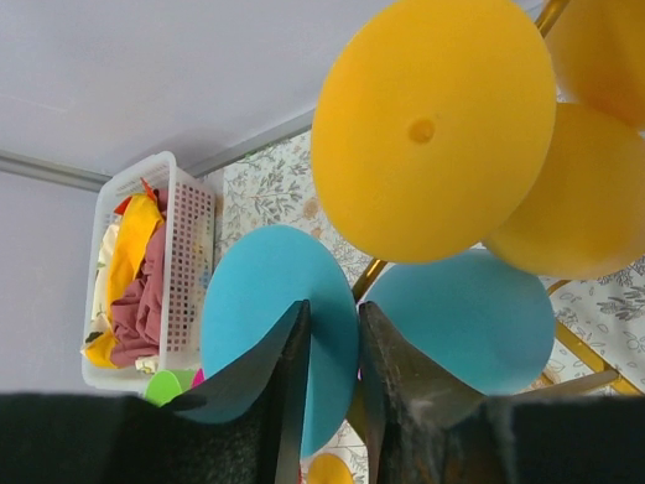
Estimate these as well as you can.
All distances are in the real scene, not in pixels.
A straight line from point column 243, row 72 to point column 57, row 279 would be 54.4 centimetres long.
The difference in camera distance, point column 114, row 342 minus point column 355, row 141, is 61.0 centimetres.
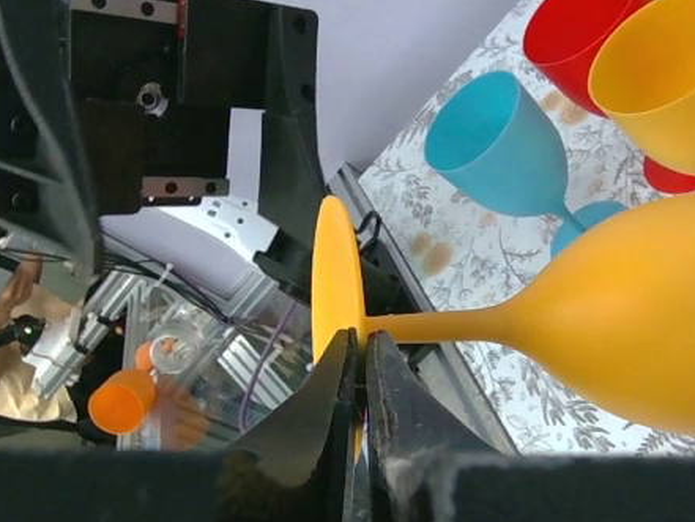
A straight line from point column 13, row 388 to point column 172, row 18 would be 140.4 centimetres long.
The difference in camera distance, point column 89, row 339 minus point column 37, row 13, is 118.3 centimetres.
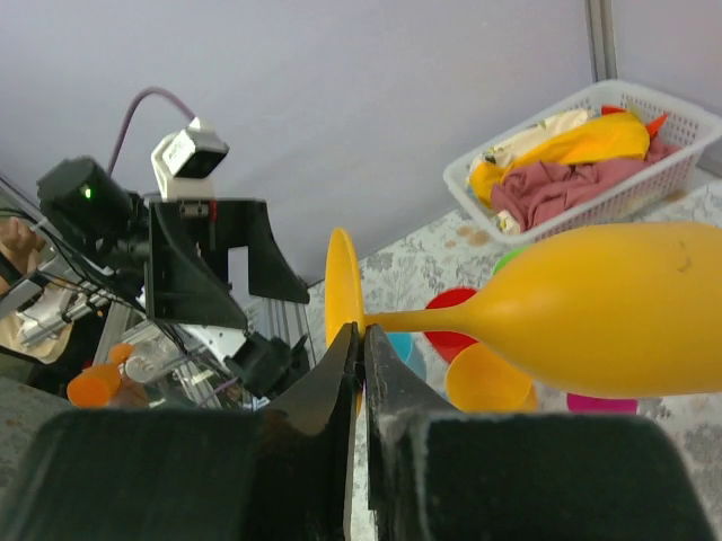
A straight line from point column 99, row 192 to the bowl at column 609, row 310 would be 40.2 centimetres long.
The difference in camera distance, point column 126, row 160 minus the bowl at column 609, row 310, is 57.5 centimetres.
